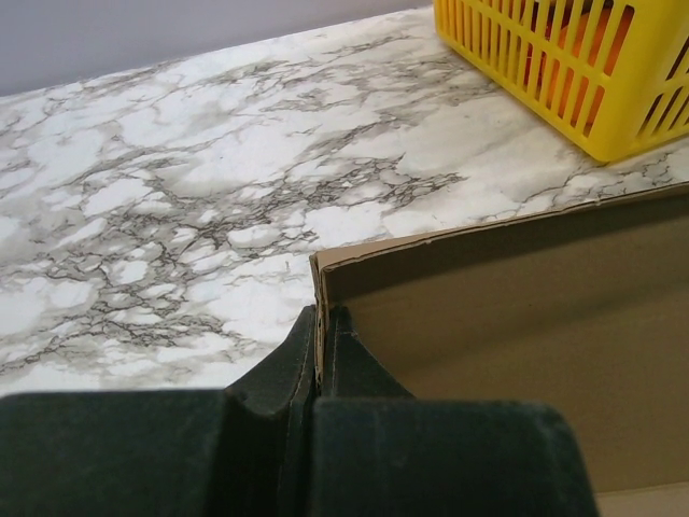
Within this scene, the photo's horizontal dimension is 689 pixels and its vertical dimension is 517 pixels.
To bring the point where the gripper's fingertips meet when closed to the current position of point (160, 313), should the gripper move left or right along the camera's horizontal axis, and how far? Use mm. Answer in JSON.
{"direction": "left", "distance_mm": 117}

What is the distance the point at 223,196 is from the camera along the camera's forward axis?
344mm

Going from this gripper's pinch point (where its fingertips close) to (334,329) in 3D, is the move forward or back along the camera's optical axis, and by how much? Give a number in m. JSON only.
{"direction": "back", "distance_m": 0.030}

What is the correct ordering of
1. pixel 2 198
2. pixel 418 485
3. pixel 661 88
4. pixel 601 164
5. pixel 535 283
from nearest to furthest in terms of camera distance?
pixel 418 485
pixel 535 283
pixel 661 88
pixel 601 164
pixel 2 198

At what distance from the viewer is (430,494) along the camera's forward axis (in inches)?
1.14

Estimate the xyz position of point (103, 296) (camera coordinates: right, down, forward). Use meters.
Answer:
(-0.170, 0.023, 0.293)

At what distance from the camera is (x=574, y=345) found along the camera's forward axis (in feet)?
0.520

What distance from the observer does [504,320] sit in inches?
6.04

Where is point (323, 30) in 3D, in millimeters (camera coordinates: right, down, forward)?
(-30, -289, 521)

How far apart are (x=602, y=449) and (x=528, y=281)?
8.7cm

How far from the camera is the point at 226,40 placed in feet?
1.729

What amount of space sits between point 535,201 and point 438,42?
261 mm

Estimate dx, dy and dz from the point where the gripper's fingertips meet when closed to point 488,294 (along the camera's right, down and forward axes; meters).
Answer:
(0.056, -0.008, 0.001)

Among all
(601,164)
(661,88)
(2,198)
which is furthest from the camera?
(2,198)

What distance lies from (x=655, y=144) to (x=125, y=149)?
45.4 centimetres

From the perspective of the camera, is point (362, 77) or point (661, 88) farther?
point (362, 77)

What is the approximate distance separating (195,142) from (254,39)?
0.717 feet

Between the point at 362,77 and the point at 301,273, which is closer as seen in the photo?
the point at 301,273

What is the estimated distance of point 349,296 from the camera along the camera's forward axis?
14.8 cm

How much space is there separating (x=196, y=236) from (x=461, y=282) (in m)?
0.231

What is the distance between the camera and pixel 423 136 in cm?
36.0

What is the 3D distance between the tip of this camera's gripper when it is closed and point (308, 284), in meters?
0.129

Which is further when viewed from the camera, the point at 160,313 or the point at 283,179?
the point at 283,179

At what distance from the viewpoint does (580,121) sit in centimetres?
29.7

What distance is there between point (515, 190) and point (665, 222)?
168mm

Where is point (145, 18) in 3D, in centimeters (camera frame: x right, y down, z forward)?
(-23.7, -28.8, 49.1)

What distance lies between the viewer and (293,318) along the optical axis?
262 mm
